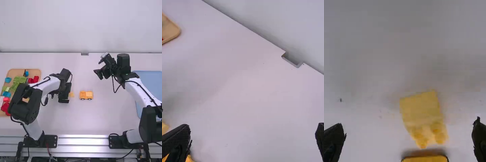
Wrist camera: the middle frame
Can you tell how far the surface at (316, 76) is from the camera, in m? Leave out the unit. 0.362
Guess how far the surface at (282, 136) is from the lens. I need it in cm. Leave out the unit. 28.3
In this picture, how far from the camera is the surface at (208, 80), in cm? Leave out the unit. 37.5
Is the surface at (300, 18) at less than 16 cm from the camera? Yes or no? No
